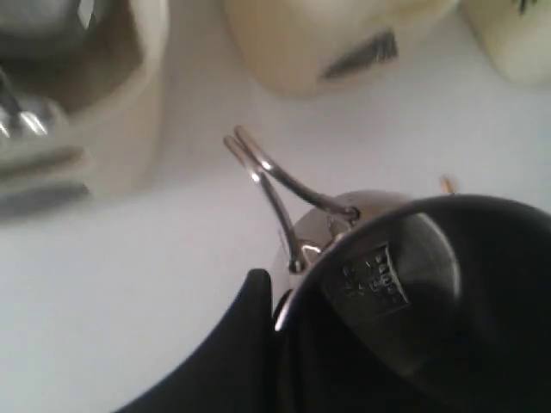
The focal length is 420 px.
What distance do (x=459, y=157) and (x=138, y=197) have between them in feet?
0.975

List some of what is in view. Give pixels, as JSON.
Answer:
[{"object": "mug", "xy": [379, 259]}]

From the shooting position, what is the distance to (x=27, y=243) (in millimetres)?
300

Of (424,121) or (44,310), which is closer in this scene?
(44,310)

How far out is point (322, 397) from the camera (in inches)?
2.46

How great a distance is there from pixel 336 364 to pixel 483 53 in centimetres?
50.0

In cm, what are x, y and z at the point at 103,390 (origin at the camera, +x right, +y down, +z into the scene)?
(-11.1, 13.2, 27.8)

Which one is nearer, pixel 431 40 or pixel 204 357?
pixel 204 357

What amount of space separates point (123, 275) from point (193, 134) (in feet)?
0.415

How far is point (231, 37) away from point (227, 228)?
191mm

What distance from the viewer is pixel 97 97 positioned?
13.57 inches

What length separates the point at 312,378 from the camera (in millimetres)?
68

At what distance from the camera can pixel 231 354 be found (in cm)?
7.6

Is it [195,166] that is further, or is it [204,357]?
[195,166]

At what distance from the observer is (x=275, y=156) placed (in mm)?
366

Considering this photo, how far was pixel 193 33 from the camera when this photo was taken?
1.310 feet

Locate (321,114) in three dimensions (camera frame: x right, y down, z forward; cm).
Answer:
(4.4, -6.8, 39.6)

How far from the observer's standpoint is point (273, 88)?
38.8cm
